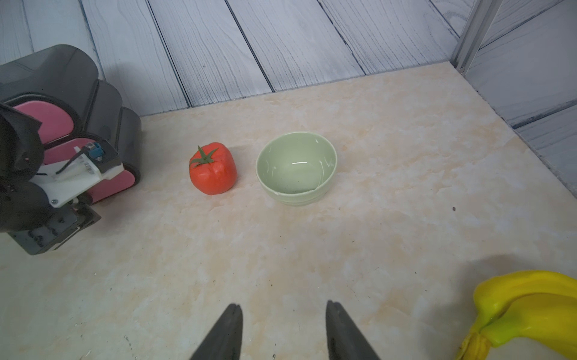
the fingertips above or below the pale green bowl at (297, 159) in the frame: below
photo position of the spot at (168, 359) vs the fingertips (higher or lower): lower
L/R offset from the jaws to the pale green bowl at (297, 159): 0.7 inches to the right
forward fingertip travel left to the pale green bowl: 10.0 inches
